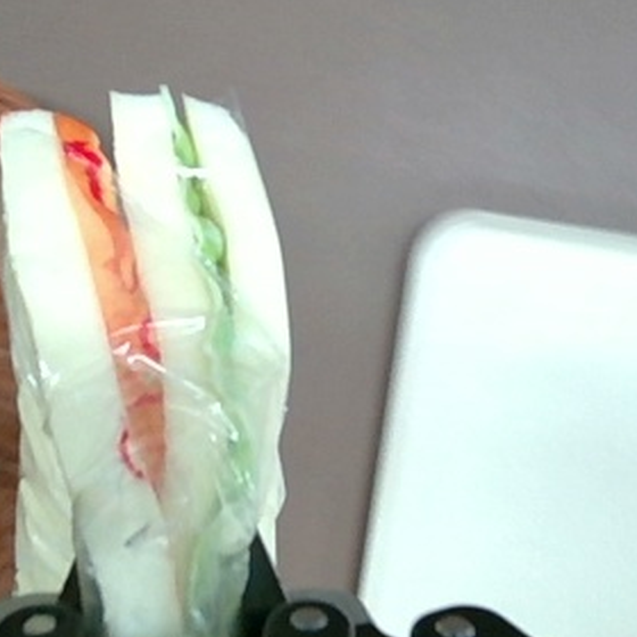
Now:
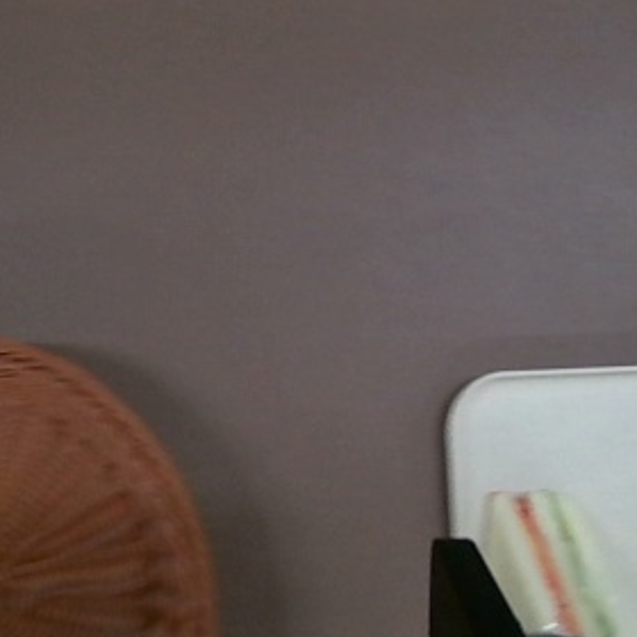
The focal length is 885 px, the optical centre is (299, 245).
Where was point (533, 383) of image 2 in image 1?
[509, 232]
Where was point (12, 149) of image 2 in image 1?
out of view
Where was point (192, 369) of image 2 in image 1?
hidden
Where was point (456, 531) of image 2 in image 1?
[398, 366]
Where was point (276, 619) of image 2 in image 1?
hidden
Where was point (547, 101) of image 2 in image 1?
out of view
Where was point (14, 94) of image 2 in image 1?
out of view
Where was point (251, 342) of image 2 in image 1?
hidden
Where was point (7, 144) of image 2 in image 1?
out of view
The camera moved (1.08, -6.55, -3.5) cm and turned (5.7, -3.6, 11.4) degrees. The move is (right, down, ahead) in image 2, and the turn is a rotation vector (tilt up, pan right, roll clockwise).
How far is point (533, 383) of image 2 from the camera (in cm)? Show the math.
Match in image 1: (509, 232)
Lens distortion: small
Without the rotation = (509, 232) rotated by (-5.7, 3.6, -11.4) degrees = (571, 272)
Parallax in y = 272 - 383 = -111 px
Pixels from centre = 272 - 245 = 27 px
Depth = (focal length * move down - pixels from centre * move ahead) / parallax = (885 * (-6.55) - 27 * (-3.5)) / (-111) = (-5796.75 - (-94.5)) / (-111) = -5702.25 / (-111) = 51.4 cm
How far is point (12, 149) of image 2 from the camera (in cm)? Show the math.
Match in image 1: out of view, so can't triangulate
Depth ≈ 53.1 cm
